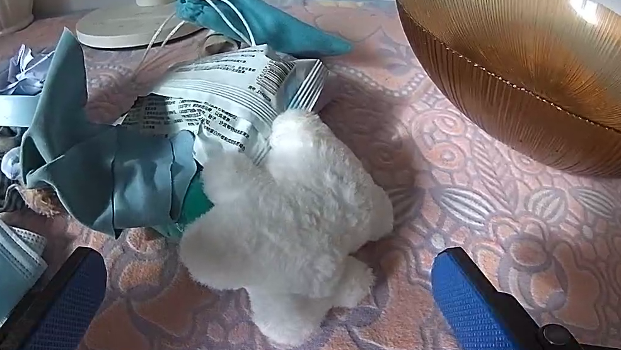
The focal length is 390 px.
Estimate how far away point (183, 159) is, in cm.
19.6
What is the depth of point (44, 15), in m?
0.53
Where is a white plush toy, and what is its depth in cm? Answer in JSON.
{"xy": [280, 231], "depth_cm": 13.8}
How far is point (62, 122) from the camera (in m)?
0.18
